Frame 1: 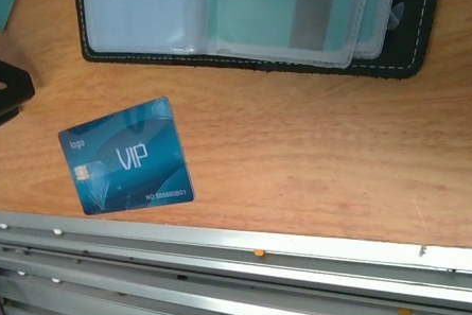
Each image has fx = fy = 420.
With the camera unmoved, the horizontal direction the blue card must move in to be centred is right.
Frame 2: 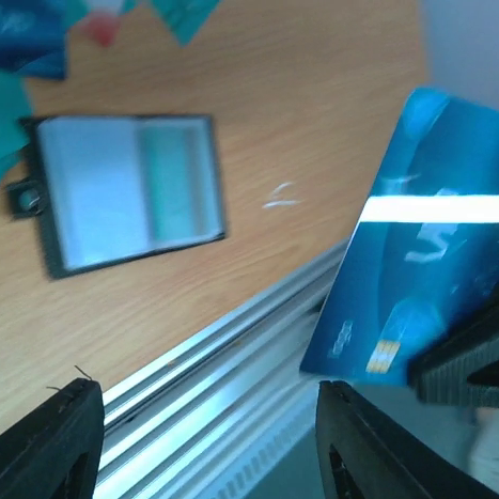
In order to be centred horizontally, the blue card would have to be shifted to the left.
